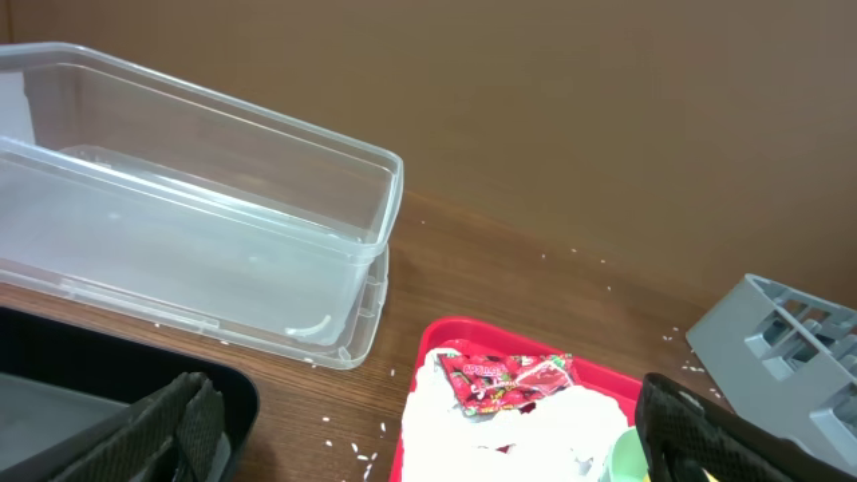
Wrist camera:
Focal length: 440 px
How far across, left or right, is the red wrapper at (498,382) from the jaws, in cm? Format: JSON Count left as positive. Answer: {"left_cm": -5}
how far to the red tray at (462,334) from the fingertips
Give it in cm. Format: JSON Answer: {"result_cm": 29}
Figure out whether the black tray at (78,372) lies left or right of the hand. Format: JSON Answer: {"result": "left"}
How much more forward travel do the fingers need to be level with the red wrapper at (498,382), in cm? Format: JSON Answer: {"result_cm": 18}
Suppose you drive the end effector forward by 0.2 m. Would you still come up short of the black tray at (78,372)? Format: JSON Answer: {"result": false}
